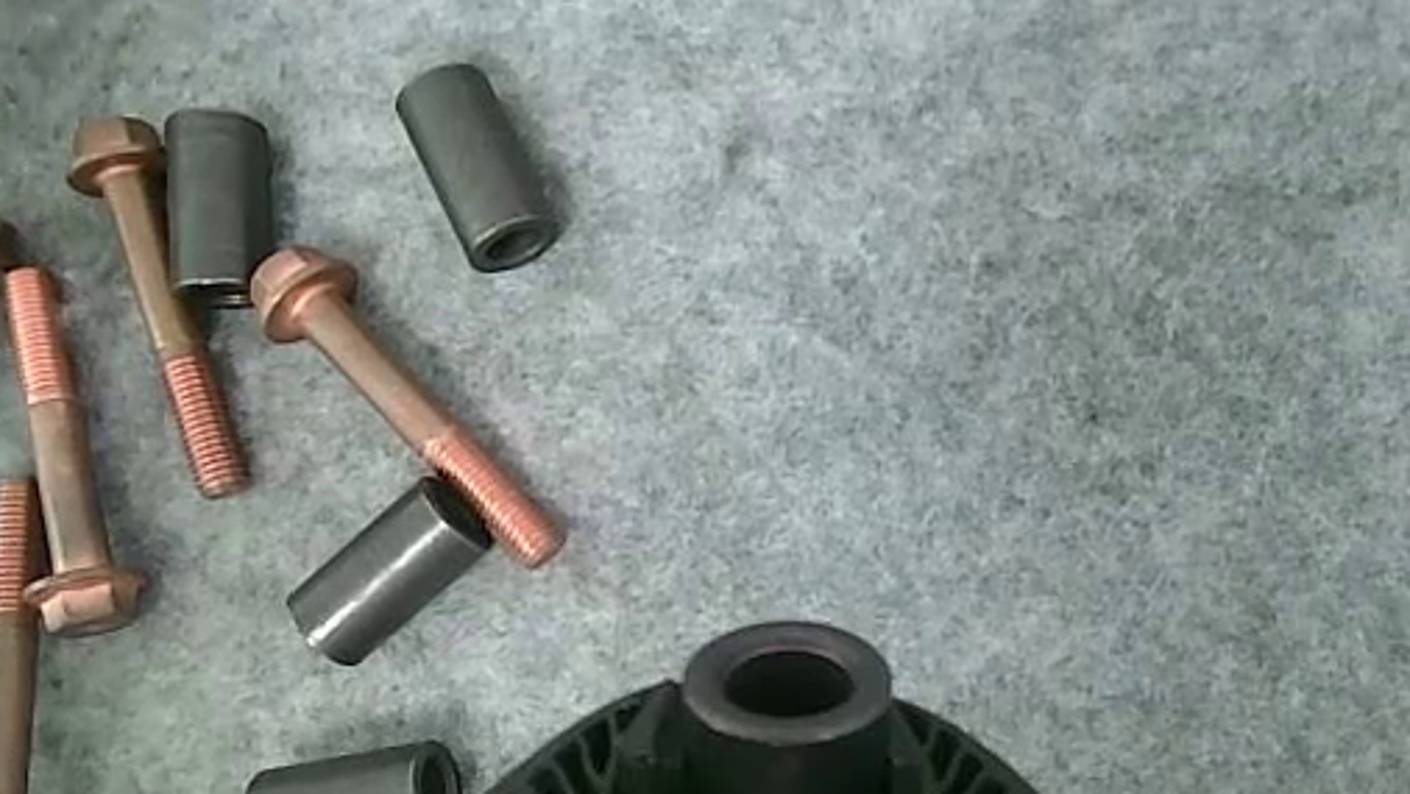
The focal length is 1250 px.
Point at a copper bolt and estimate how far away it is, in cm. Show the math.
Pixel: (302, 288)
Edges: (264, 261), (561, 527)
Apparent span = √((561 − 264)² + (527 − 261)²) = 399 px
Actual span ≈ 7.3 cm
Distance = focal length × actual span / apparent span = 1250 × 7.3 / 399 = 22.9 cm
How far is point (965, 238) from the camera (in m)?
0.229
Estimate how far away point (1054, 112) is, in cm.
22.8
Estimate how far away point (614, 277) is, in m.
0.239
